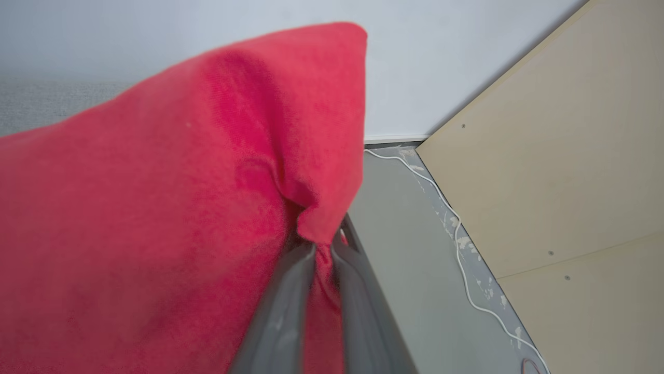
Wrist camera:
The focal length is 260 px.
| the surface at [56, 114] z distance from camera | 17.6 cm. |
